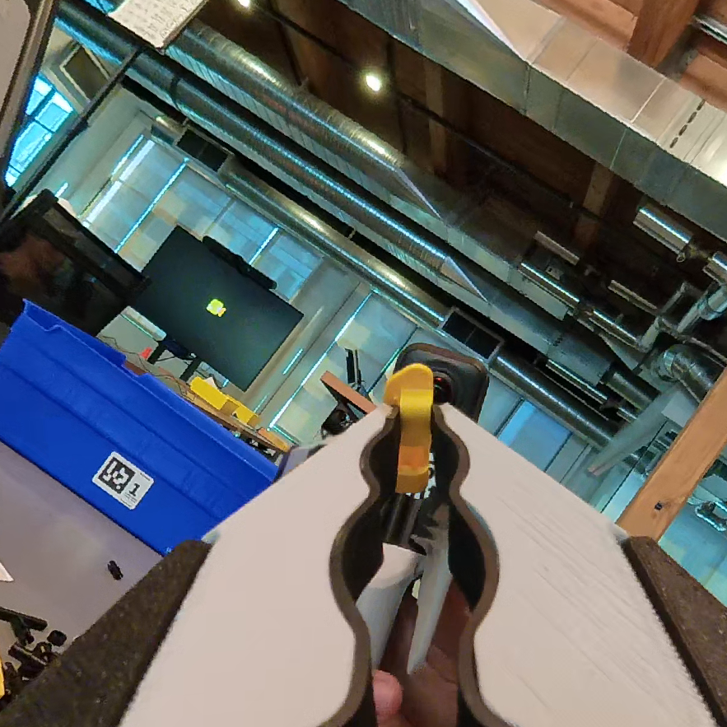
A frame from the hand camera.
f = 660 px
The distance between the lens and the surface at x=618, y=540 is 0.09 metres.
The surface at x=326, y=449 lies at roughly 0.12 metres from the camera.
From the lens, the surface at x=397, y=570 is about 0.23 metres away.
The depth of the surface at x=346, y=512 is 0.10 metres.
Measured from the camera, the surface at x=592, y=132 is 2.90 metres away.
